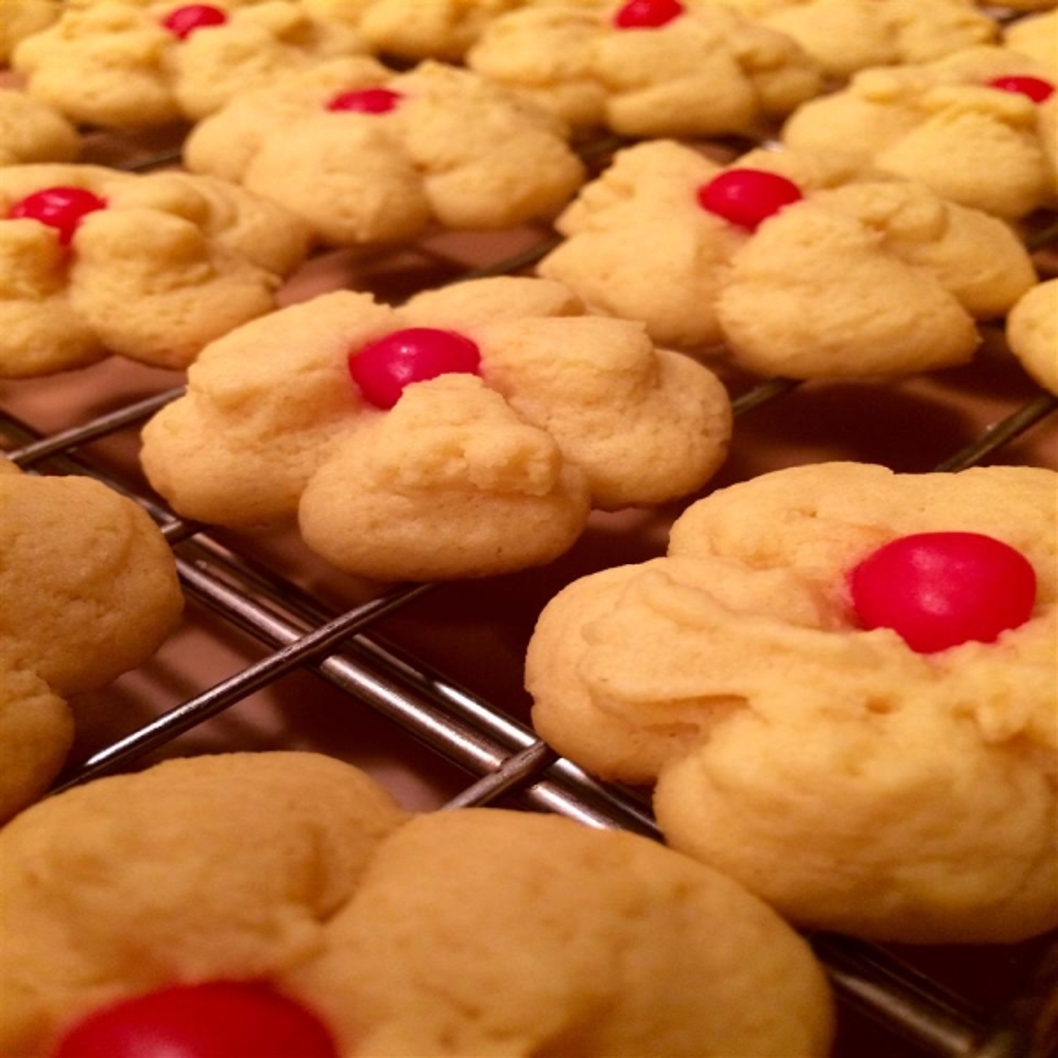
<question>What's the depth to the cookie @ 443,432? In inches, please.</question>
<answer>about 4.9 in</answer>
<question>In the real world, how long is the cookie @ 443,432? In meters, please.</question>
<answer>about 0.039 m</answer>
